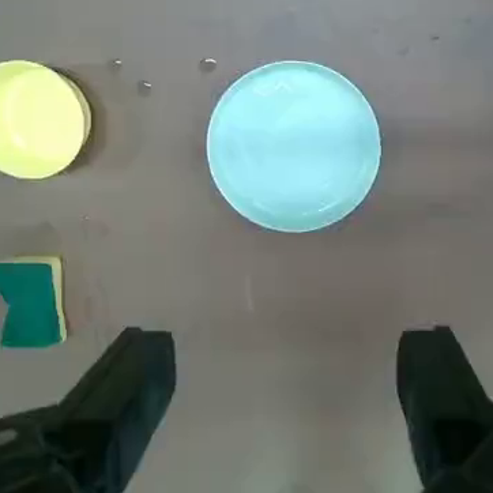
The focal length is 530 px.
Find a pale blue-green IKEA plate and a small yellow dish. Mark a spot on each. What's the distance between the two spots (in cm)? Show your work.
Pale blue-green IKEA plate: pixel (293, 134), depth ≈ 57.1 cm
Small yellow dish: pixel (26, 112), depth ≈ 56.2 cm
Difference across the image ≈ 28.7 cm
Depth difference = 57.1 − 56.2 = 0.9 cm
Distance = √(difference across the image² + depth difference²) = √(28.7² + 0.9²) = 28.7 cm
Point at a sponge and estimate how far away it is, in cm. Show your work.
Location: (26, 282)
Edges: (26, 256), (32, 346)
Span in pixels = √((32 − 26)² + (346 − 256)²) = 90 px
Physical span ≈ 10.7 cm
Distance from the camera = focal length × physical span ÷ span in pixels = 530 × 10.7 ÷ 90 = 63.0 cm
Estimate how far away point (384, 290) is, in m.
0.615
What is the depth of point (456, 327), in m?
0.625
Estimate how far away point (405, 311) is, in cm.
62.0
